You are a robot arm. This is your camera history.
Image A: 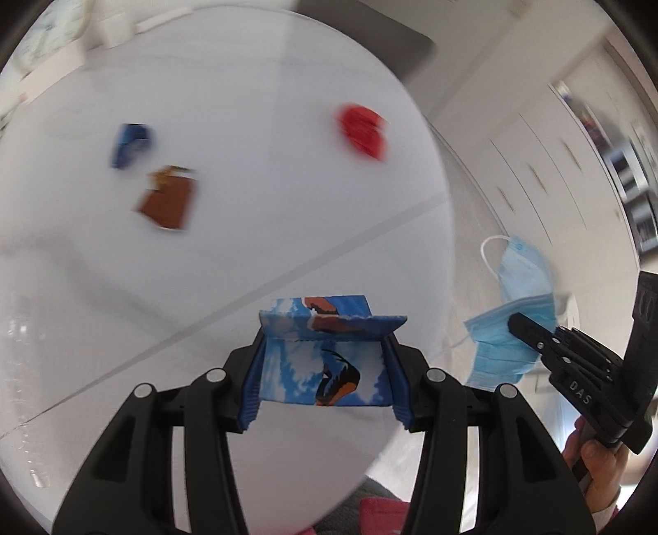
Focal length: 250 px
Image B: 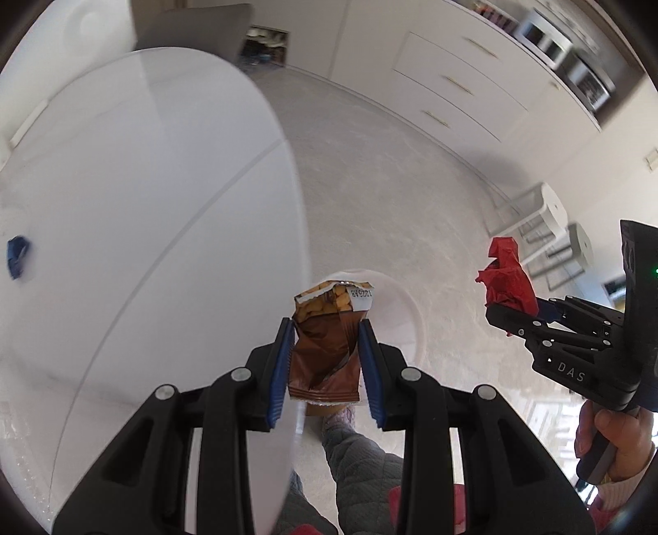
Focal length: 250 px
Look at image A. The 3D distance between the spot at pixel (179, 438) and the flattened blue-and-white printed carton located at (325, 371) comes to 185 mm.
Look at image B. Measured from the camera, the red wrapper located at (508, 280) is 144 mm away.
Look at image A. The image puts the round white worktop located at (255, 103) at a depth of 281 mm.
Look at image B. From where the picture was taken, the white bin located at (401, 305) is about 474 mm away.
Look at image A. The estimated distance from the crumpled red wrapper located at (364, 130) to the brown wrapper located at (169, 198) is 217 mm.
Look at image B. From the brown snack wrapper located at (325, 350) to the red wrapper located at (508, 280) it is 135 mm.
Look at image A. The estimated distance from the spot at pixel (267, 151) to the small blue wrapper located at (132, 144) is 167 mm.
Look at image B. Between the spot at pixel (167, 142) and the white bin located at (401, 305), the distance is 470 mm.
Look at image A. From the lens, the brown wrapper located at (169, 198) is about 202 mm away.
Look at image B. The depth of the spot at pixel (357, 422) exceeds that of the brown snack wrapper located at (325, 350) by 719 mm.
